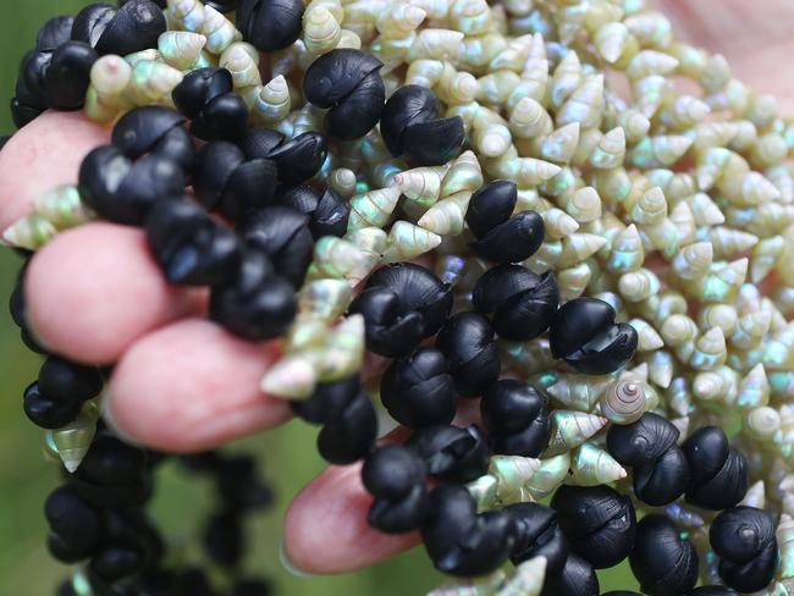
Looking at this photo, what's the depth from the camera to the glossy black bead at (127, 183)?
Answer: 17.4 cm from the camera.
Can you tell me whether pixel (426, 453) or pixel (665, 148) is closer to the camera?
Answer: Pixel (426, 453).
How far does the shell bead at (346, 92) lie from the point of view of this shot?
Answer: About 19.8 cm.
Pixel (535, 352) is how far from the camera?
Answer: 20.8 cm.
